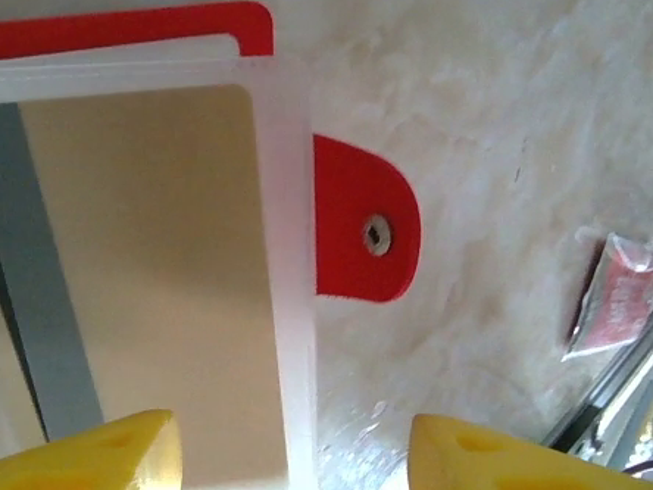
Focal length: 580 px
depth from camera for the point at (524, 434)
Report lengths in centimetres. 37.7 centimetres
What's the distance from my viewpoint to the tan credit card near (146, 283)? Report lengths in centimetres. 10.5 centimetres
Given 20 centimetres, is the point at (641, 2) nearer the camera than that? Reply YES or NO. NO
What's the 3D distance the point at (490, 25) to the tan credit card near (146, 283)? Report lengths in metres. 0.170 metres
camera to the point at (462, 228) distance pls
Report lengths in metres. 0.243 metres
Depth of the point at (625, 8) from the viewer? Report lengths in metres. 0.307 metres
